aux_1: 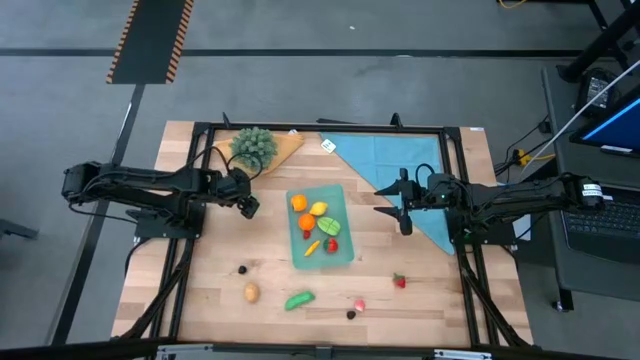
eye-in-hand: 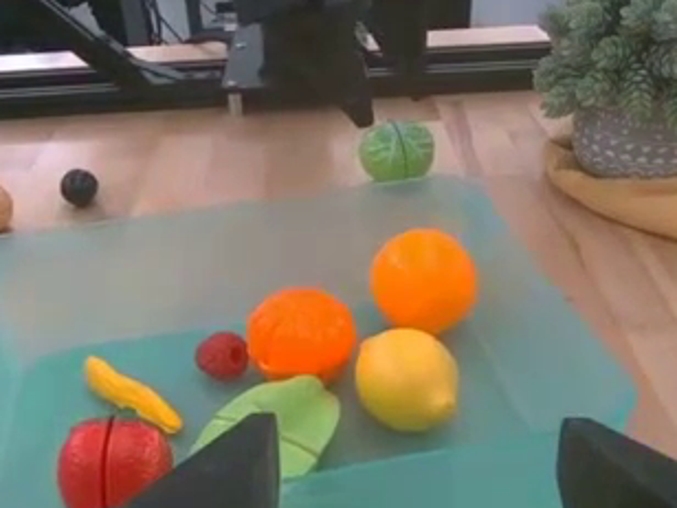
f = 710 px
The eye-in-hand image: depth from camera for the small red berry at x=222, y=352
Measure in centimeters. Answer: 34.4 cm
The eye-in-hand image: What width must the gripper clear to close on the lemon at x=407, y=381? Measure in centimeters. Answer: 4.4 cm
